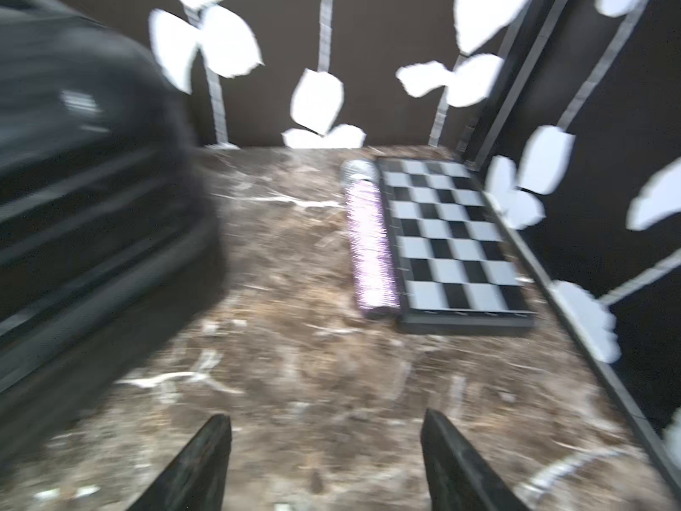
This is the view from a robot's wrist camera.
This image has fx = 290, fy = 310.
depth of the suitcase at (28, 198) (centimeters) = 13.9
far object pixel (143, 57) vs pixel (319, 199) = pixel (319, 199)
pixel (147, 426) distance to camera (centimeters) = 22.9
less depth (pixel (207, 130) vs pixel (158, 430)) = pixel (158, 430)
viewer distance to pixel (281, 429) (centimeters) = 24.3
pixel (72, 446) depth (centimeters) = 21.3
